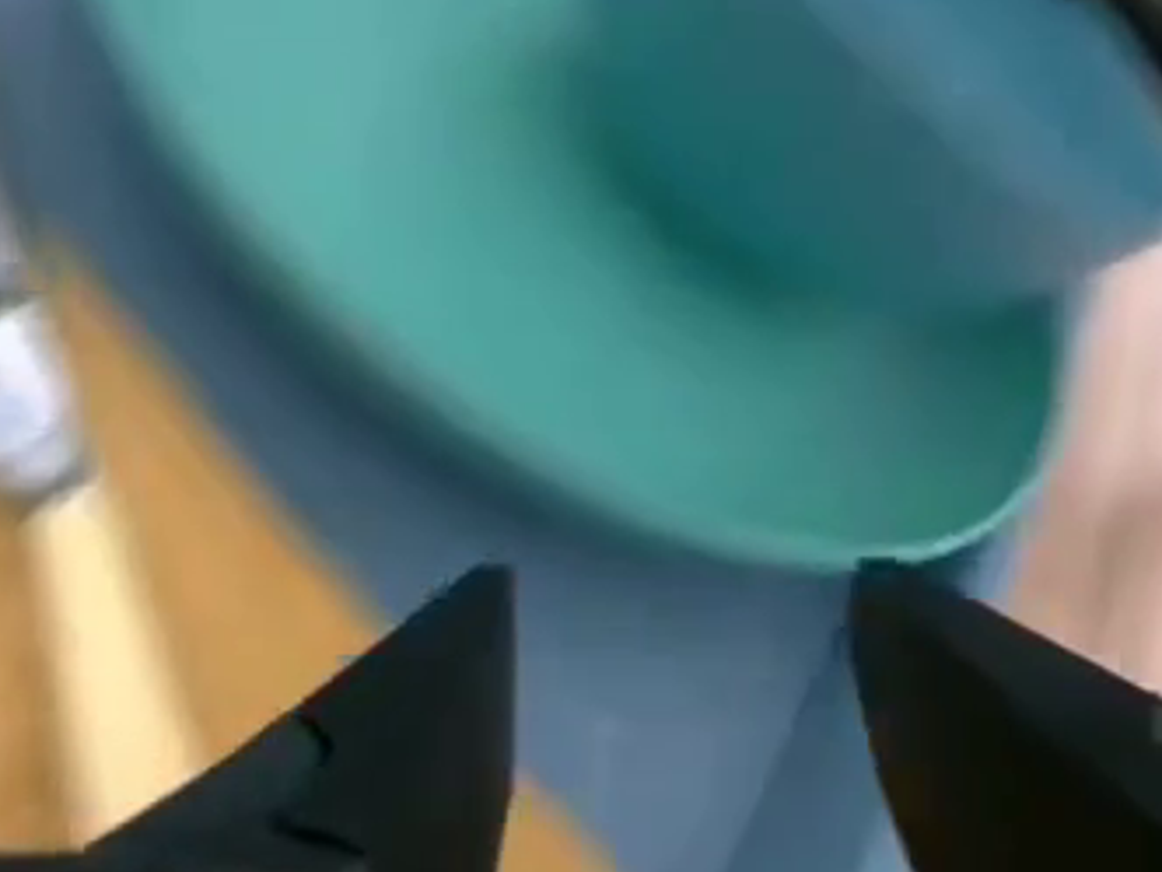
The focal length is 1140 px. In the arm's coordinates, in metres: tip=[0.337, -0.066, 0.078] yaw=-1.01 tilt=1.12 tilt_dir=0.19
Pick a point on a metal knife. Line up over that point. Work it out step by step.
Metal knife: at (127, 737)
Spot straight below the gripper: (312, 811)
Gap right in the picture ~ -0.029 m
Gap up in the picture ~ 0.003 m
Picture right, in the arm's axes = (cos(yaw), sin(yaw)) = (cos(-1.01), sin(-1.01)) = (0.532, -0.847)
Picture up, in the arm's axes = (-sin(yaw), cos(yaw)) = (0.847, 0.532)
Move = gap right * picture right + gap up * picture up = -0.029 * (0.532, -0.847) + 0.003 * (0.847, 0.532) = (-0.013, 0.026) m
Goal = tip + move = (0.337, -0.066) + (-0.013, 0.026) = (0.324, -0.040) m
Length of the move = sqrt((-0.013)**2 + 0.026**2) = 0.029 m
Lined up before the move (within 0.02 m)? 0.029 >= 0.02, so no
